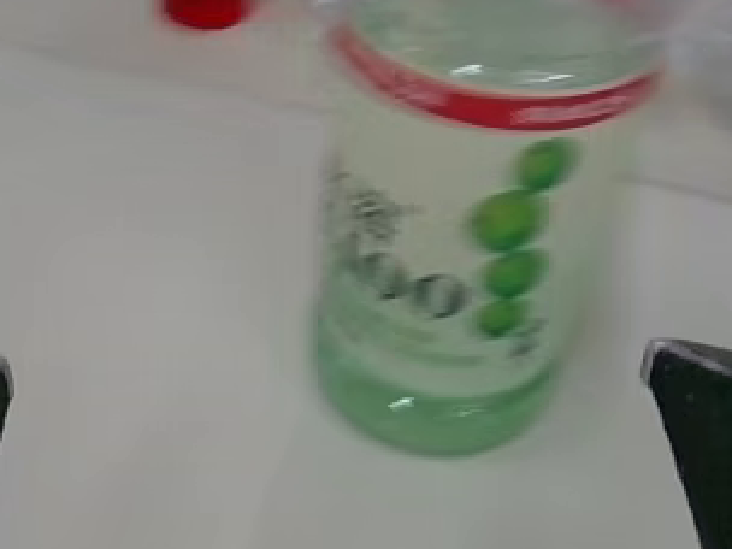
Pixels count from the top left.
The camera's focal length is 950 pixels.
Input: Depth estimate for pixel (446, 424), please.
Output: Somewhere near 22.7 cm.
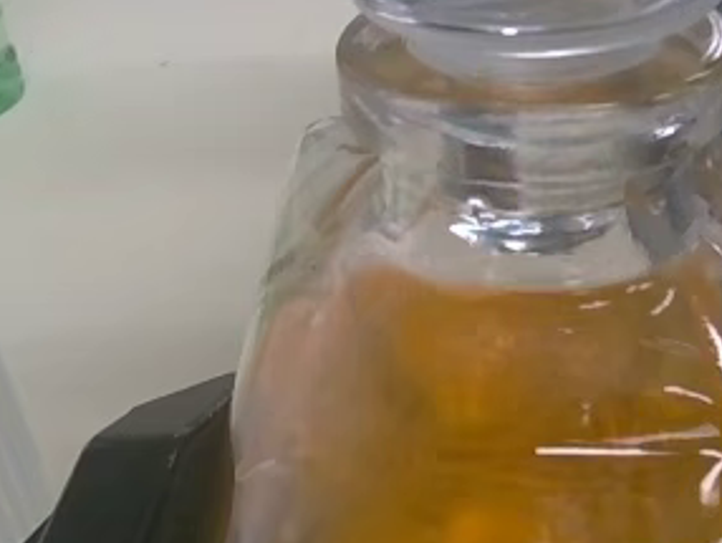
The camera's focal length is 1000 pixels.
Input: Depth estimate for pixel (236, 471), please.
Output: Somewhere near 7.5 cm.
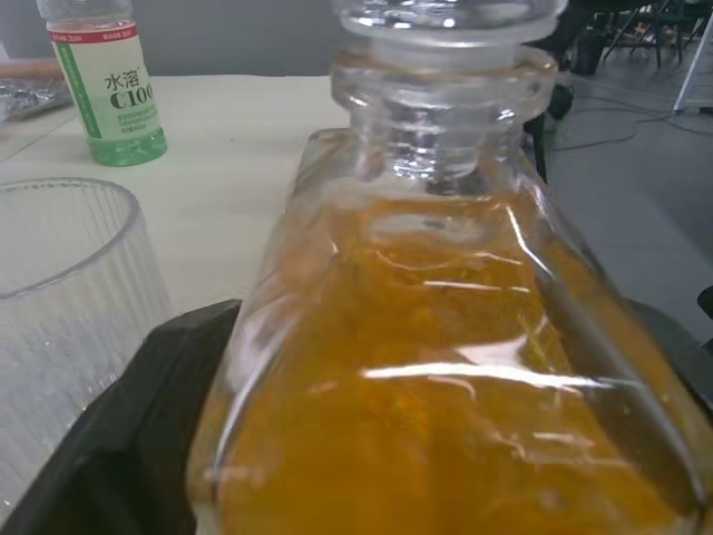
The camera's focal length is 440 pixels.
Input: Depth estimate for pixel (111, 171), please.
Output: Somewhere near 36.1 cm.
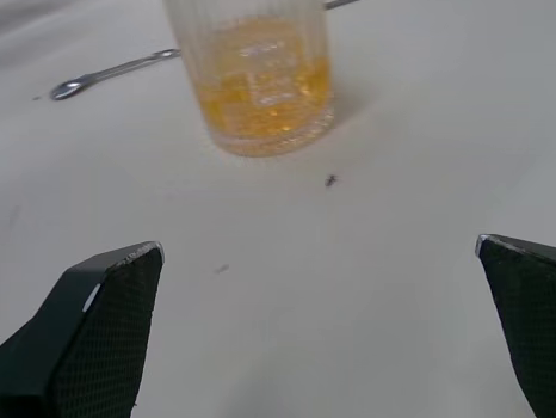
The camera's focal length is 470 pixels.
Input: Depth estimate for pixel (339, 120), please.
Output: Somewhere near 23.2 cm.
